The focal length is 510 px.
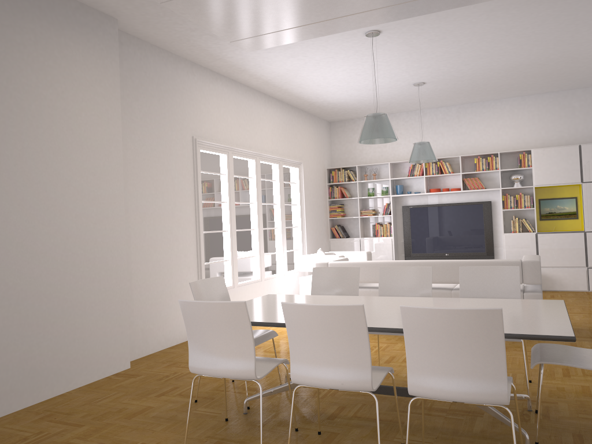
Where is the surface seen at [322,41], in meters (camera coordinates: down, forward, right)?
(-2.01, 6.07, 0.31)

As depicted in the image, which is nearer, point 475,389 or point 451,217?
point 475,389

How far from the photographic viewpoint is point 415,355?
2570 mm

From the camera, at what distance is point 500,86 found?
8583 mm

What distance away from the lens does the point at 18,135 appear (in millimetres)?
4116

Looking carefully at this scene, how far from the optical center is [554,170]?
28.9 feet

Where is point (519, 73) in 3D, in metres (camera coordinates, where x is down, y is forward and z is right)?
(-2.11, 7.82, 3.41)

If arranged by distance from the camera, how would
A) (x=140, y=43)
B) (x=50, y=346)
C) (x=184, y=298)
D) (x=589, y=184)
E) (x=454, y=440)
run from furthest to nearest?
1. (x=589, y=184)
2. (x=184, y=298)
3. (x=140, y=43)
4. (x=50, y=346)
5. (x=454, y=440)

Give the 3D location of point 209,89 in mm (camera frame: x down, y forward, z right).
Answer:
(-1646, 6919, -1167)

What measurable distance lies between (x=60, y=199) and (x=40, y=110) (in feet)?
2.50

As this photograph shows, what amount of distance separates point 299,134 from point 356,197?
201 cm

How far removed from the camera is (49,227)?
4.33 meters

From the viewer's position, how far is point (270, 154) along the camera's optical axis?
27.5ft

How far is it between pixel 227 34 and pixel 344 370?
379 cm

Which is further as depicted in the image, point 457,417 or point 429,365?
point 457,417

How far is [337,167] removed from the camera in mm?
10521

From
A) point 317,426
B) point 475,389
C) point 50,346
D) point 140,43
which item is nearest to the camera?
point 475,389

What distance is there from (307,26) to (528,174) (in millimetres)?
5927

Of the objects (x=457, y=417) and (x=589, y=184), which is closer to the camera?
(x=457, y=417)

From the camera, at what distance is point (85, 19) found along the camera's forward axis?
15.7 feet

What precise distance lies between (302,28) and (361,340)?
3.55 meters

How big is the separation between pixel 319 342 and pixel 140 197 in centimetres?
348

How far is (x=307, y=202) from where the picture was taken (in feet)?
31.8
